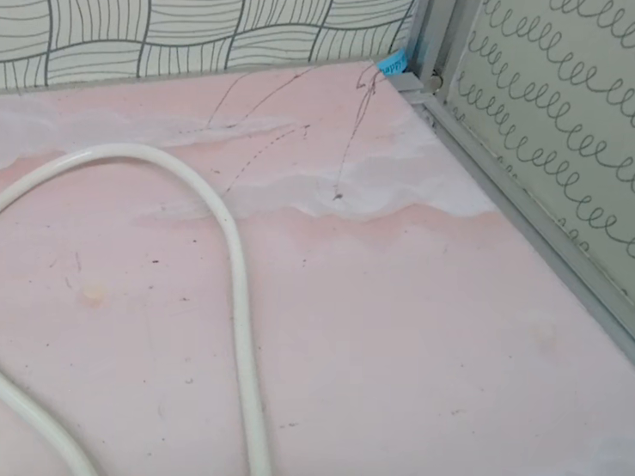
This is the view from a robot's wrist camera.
In terms of depth, which comes first from the camera: the surface at (239, 59) or the surface at (43, 57)? The surface at (43, 57)
What distance separates the surface at (100, 313) from the camera, in cm? Roughly is fine. 24 centimetres
Give the depth of the surface at (247, 412) relative to the camera. (in cm) Roughly is fine. 22 centimetres
How far apart are the surface at (115, 460) and the surface at (100, 313) in real space, point to point, in cm? Roughly is fine. 7 centimetres
Let me know the depth of the surface at (379, 449). (in cm) Roughly is fine. 22 centimetres
